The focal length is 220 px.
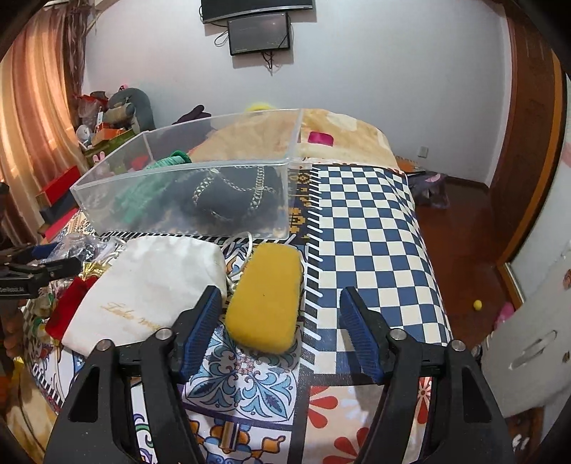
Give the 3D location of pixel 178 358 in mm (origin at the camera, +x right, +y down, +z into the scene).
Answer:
(-35, 43, 64)

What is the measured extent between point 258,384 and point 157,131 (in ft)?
1.131

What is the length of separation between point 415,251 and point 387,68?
5.151 feet

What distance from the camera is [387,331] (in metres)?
0.076

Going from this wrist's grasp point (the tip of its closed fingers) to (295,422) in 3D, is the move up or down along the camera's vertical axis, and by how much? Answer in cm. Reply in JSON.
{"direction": "down", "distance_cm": 6.2}

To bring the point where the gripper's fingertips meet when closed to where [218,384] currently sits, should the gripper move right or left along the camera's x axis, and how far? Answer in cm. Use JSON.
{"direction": "left", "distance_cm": 3.6}

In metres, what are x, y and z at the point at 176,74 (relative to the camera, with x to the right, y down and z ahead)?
(-0.771, -1.218, 1.193)

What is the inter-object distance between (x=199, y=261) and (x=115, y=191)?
122mm

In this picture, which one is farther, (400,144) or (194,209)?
(400,144)

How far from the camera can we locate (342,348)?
116 millimetres

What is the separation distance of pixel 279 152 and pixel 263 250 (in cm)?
18.5

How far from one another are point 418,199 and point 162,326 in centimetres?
151.3

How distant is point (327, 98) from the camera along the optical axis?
1273 mm

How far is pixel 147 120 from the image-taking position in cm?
133.1

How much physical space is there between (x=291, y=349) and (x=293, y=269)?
49 mm

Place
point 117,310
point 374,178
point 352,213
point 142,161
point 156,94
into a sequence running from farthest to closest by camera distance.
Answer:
point 156,94 → point 142,161 → point 374,178 → point 352,213 → point 117,310

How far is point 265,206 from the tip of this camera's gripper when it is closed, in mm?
66

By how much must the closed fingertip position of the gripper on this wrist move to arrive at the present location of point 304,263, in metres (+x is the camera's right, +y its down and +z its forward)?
(0.018, -0.016, 0.036)

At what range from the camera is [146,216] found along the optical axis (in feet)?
0.610

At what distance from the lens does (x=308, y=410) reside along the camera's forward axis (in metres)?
0.091

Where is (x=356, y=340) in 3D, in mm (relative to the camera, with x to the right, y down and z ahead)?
(34, 46, 86)

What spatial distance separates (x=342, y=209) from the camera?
20.7 centimetres

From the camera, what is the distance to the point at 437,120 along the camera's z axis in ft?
3.896

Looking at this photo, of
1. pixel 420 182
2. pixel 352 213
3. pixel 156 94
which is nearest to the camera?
pixel 352 213

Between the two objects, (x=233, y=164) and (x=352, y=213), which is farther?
(x=352, y=213)

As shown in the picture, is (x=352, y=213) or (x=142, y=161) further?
(x=142, y=161)

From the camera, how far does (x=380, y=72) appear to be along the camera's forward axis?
106.5 centimetres
